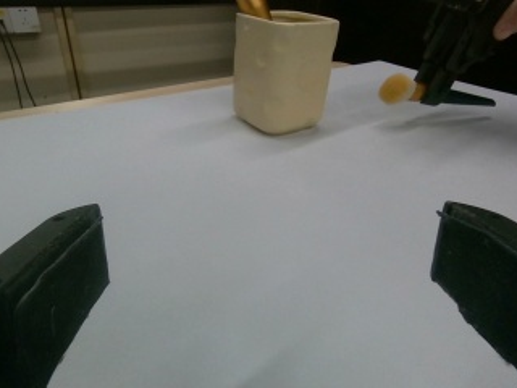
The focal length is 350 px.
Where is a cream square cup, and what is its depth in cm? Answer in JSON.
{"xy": [285, 44], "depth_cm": 31.1}
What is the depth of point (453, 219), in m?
0.087
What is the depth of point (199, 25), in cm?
160.4
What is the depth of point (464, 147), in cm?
37.0
